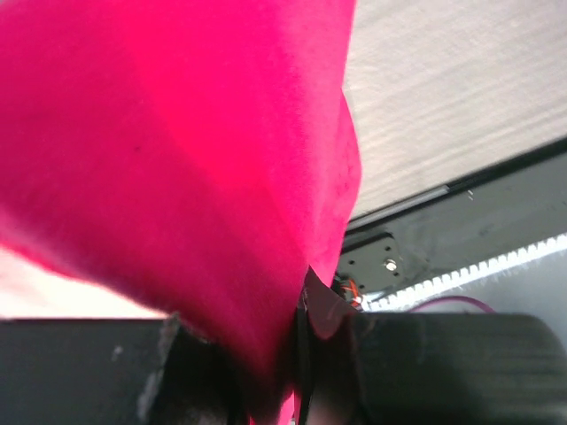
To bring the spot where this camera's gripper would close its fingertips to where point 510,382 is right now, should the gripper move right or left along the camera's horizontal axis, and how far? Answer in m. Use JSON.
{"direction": "right", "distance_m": 0.024}

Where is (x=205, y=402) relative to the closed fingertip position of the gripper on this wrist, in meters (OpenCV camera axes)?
(-0.009, 0.011, -0.097)

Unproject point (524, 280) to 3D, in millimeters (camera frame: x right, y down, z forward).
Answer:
(289, 79, 413)

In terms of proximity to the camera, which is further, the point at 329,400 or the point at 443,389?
the point at 329,400

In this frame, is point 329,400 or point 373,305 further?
point 373,305

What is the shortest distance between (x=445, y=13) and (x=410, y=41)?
1.16 inches

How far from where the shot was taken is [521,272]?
0.405 meters

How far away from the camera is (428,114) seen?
297 millimetres

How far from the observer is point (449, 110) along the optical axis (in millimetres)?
296

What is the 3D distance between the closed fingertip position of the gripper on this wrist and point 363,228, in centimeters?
22.5

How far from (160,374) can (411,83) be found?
0.982 ft

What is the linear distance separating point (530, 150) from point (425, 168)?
101 millimetres

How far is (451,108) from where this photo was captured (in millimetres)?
295

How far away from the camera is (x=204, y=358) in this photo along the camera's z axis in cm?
4.8

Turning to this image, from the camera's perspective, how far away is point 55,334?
0.033 meters

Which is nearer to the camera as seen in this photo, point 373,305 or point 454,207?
point 454,207

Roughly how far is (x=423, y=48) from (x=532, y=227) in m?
0.239

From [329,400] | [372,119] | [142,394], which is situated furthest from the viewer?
[372,119]

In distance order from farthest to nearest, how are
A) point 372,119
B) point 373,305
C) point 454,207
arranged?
point 373,305 → point 454,207 → point 372,119

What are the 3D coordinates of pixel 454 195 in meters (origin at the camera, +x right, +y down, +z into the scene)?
(0.169, -0.019, 0.343)

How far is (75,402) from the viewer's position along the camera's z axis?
2.9cm

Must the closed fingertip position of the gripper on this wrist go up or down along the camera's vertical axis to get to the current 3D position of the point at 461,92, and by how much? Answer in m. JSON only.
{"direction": "up", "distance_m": 0.120}

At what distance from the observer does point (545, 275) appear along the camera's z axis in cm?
41.2

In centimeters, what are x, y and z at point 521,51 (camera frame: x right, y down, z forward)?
(19.0, -13.0, 27.5)

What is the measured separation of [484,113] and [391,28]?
115mm

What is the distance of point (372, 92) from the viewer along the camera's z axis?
0.926ft

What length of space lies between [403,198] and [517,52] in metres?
0.149
